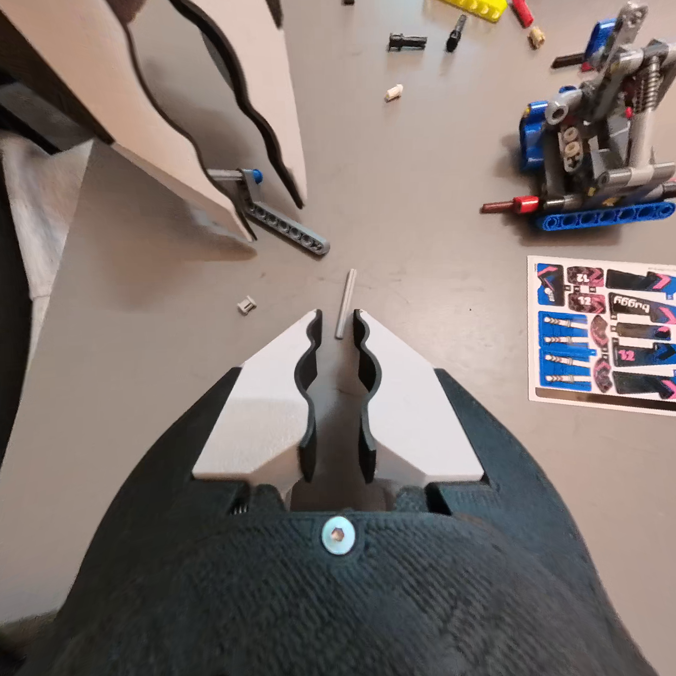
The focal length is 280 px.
[request] Estimate, in the real 3D scene, the distance from the spot at (x=98, y=56) to the spot at (x=188, y=242).
[reply] 8.9 cm
[request] What's the depth to the spot at (x=441, y=97)?
[reply] 18.0 cm
[request] Tell me the distance between the camera and the spot at (x=98, y=56).
[reply] 8.7 cm
[request] Tell me: the spot at (x=518, y=150) or the spot at (x=425, y=514), which is nearer the camera?
[reply] the spot at (x=425, y=514)
